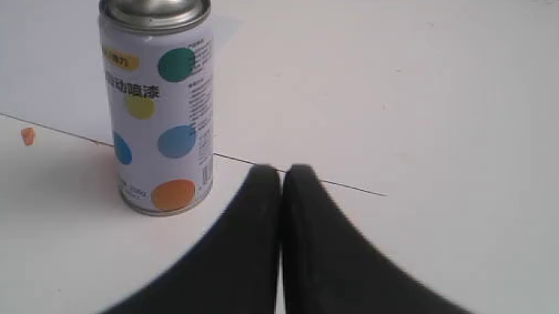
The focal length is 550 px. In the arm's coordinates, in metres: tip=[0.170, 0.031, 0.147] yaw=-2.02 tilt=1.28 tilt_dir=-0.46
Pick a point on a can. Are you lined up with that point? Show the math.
Can: at (158, 108)
Going straight down, the gripper lands: below the image
Error right in the image ≈ -0.057 m
Error up in the image ≈ 0.150 m
Image right, in the arm's axes = (cos(yaw), sin(yaw)) = (cos(-2.02), sin(-2.02)) = (-0.434, -0.901)
Image up, in the arm's axes = (-sin(yaw), cos(yaw)) = (0.901, -0.434)
Move = error right × image right + error up × image up = -0.057 × (-0.434, -0.901) + 0.150 × (0.901, -0.434) = (0.160, -0.014) m
New position = tip + move = (0.170, 0.031) + (0.160, -0.014) = (0.330, 0.017) m
Distance to move = √(0.160² + (-0.014)²) = 0.161 m
Lined up (within 0.02 m)? 0.161 ≥ 0.02, so no
